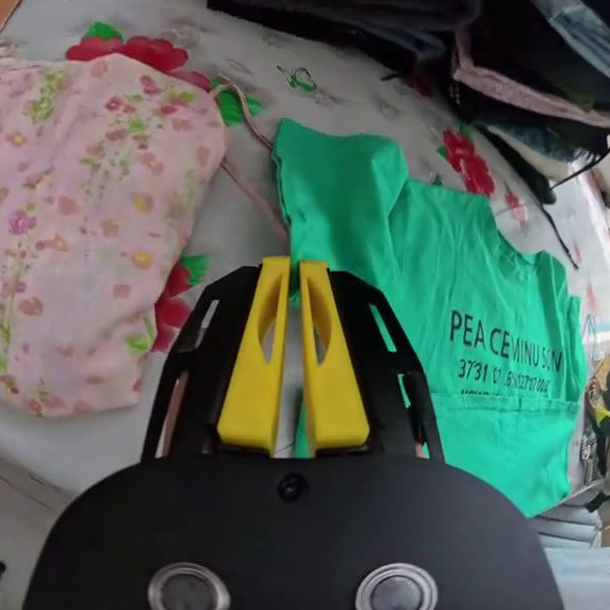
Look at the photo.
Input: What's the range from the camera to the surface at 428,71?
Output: 46.0 cm
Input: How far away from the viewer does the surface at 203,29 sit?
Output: 24.8 cm
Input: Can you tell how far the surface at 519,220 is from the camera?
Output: 50.2 cm
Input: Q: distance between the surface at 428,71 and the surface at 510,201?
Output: 32.9 cm
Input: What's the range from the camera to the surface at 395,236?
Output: 31.5 cm
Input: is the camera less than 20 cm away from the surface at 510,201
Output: No
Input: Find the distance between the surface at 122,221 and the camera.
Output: 16.7 cm
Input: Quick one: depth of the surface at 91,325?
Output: 14.2 cm
